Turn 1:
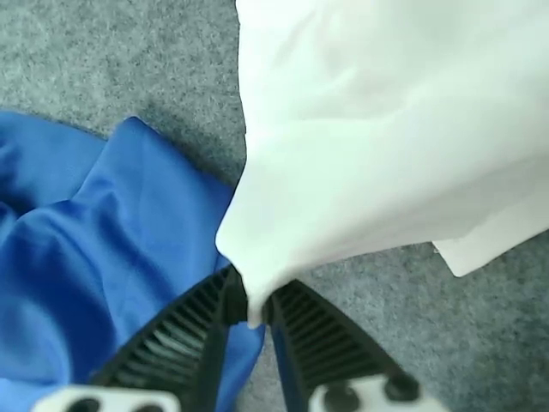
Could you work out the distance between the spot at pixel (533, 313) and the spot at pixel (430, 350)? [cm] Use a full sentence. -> The estimated distance from the spot at pixel (430, 350) to the spot at pixel (533, 313) is 5.0 cm.
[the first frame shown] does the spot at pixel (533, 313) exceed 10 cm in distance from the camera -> Yes
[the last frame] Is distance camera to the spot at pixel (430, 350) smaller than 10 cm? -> No
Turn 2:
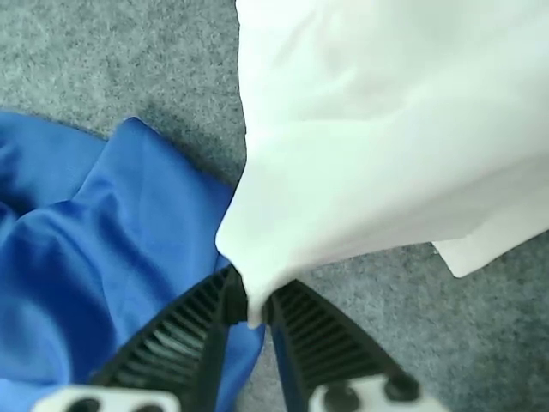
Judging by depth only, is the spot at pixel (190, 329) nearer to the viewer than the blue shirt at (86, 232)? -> Yes
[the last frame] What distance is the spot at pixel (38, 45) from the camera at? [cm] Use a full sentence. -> The spot at pixel (38, 45) has a depth from the camera of 19.7 cm.
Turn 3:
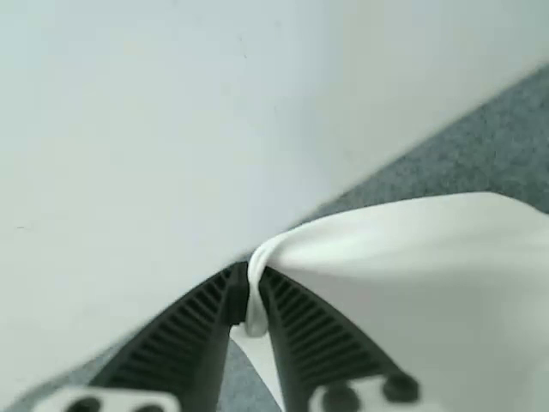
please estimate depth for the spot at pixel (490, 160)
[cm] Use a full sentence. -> Measured from the camera, the spot at pixel (490, 160) is 33.2 cm away.
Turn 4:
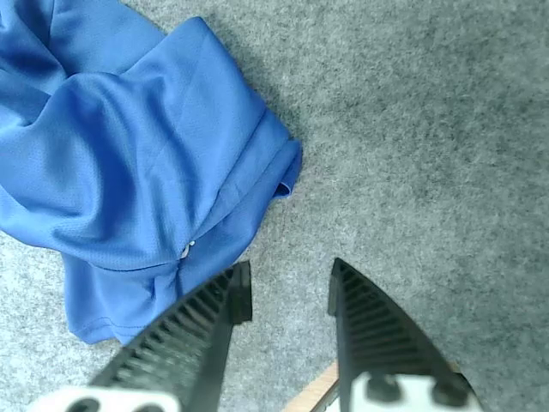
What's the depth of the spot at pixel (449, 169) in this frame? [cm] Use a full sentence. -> The scene depth at the spot at pixel (449, 169) is 22.1 cm.
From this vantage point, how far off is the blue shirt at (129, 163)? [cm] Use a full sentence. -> Seen from the camera, the blue shirt at (129, 163) lies at a depth of 20.3 cm.
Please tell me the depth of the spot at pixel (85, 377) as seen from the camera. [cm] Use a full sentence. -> The scene depth at the spot at pixel (85, 377) is 27.4 cm.
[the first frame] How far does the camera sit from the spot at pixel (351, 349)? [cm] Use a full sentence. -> The distance between the lens and the spot at pixel (351, 349) is 9.1 cm.
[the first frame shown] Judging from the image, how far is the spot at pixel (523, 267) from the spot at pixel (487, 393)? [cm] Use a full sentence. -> The spot at pixel (523, 267) and the spot at pixel (487, 393) are 6.6 cm apart.
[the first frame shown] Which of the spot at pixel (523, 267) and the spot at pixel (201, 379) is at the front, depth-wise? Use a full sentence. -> Looking at the spot at pixel (523, 267) and the spot at pixel (201, 379), what sits nearer the lens is the spot at pixel (201, 379).
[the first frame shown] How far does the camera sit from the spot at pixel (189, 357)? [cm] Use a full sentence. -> The distance from the camera to the spot at pixel (189, 357) is 8.8 cm.
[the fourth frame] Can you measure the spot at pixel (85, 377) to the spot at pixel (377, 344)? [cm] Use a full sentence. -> A string stretched from the spot at pixel (85, 377) to the spot at pixel (377, 344) would measure 25.7 cm.
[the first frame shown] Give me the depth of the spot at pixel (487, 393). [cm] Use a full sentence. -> The scene depth at the spot at pixel (487, 393) is 19.0 cm.
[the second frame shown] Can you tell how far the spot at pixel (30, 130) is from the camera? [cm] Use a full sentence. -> The range from the camera to the spot at pixel (30, 130) is 19.9 cm.
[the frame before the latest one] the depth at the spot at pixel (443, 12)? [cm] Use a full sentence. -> The camera sees the spot at pixel (443, 12) at a depth of 34.6 cm.
